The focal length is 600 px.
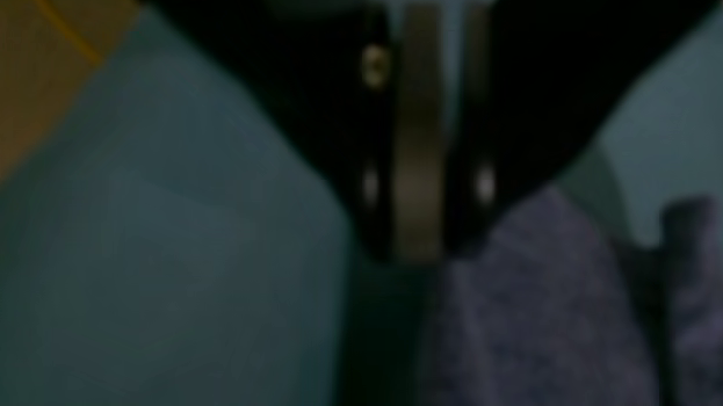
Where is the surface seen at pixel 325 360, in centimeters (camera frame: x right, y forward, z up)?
(-0.7, 11.8, -3.0)

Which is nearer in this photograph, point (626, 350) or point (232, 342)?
point (232, 342)

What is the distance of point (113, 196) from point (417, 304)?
63 millimetres

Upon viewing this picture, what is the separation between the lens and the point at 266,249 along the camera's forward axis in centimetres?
12.2

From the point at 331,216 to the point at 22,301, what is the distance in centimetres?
5.3

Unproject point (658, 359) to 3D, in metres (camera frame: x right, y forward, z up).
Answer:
(0.077, 0.153, -0.041)

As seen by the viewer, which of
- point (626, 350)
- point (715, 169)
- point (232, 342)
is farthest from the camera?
point (715, 169)

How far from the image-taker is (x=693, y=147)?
0.211 m

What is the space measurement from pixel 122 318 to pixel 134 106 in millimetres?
43

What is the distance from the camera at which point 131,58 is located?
5.16 inches

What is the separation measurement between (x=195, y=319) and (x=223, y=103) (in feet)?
0.156

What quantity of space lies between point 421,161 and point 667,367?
104mm

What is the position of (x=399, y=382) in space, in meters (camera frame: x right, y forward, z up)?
(0.007, 0.121, -0.035)

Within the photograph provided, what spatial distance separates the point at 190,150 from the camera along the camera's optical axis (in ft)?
0.413

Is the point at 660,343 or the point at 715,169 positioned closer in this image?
the point at 660,343

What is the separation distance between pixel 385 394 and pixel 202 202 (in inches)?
2.04

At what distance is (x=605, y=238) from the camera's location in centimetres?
16.6

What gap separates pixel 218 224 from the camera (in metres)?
0.121

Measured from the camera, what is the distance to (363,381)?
11.9 cm

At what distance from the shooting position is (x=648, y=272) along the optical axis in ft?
0.546

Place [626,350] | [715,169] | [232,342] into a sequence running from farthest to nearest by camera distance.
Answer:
[715,169] → [626,350] → [232,342]

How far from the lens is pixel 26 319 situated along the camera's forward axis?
10.3 centimetres

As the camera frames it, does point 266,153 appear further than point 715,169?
No
